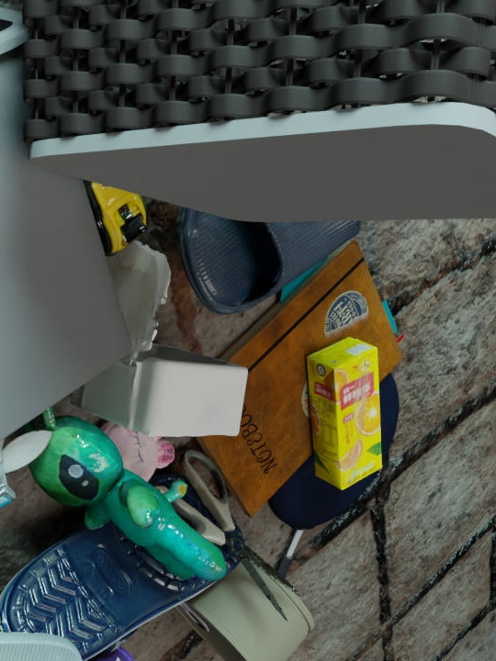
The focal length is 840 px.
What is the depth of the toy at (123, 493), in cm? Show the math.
Opposite edges: (40, 453), (226, 571)
Physical size parallel to the image plane ≈ 15.8 cm
Size in pixels = √((226 - 40)² + (571 - 453)²) = 220 px
Depth = focal length · physical size / size in pixels = 840 · 15.8 / 220 = 60.3 cm
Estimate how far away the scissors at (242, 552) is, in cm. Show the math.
Opposite edges: (184, 454), (288, 621)
Physical size parallel to the image plane ≈ 16.6 cm
Size in pixels = √((288 - 184)² + (621 - 454)²) = 197 px
Depth = focal length · physical size / size in pixels = 840 · 16.6 / 197 = 70.8 cm
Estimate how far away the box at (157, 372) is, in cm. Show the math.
Opposite edges: (152, 249), (152, 437)
Physical size parallel to the image plane ≈ 13.8 cm
Size in pixels = 437 - 249 = 188 px
Depth = focal length · physical size / size in pixels = 840 · 13.8 / 188 = 61.7 cm
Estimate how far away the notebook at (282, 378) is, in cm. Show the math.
Opposite edges: (376, 287), (212, 460)
Physical size parallel to the image plane ≈ 22.5 cm
Size in pixels = √((376 - 212)² + (460 - 287)²) = 238 px
Depth = focal length · physical size / size in pixels = 840 · 22.5 / 238 = 79.4 cm
